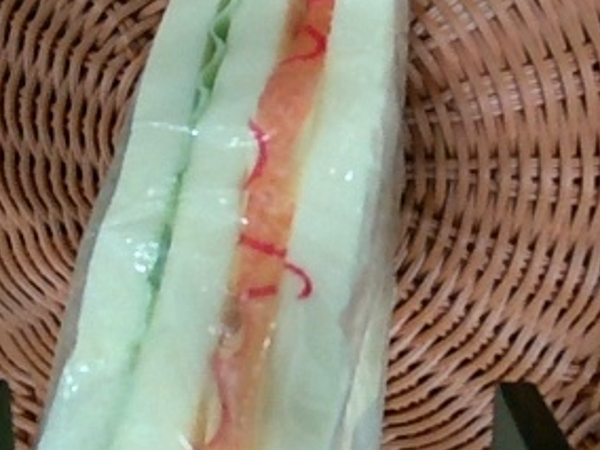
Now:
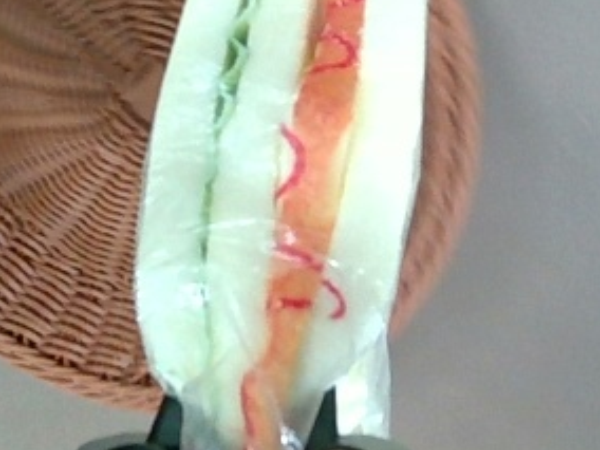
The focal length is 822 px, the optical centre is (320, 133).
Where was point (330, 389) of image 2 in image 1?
moved
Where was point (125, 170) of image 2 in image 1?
hidden
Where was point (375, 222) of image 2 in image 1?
moved
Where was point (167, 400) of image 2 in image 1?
on the gripper
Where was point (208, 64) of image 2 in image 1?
moved
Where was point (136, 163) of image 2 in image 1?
hidden
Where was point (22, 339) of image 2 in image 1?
out of view
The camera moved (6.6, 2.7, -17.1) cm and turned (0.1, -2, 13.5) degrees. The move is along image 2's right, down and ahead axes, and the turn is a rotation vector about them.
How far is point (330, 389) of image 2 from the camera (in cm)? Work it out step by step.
In image 1: it moved, so can't triangulate
Depth ≈ 13.9 cm
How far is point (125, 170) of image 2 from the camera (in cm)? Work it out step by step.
In image 1: hidden, so can't triangulate
Depth ≈ 40.2 cm
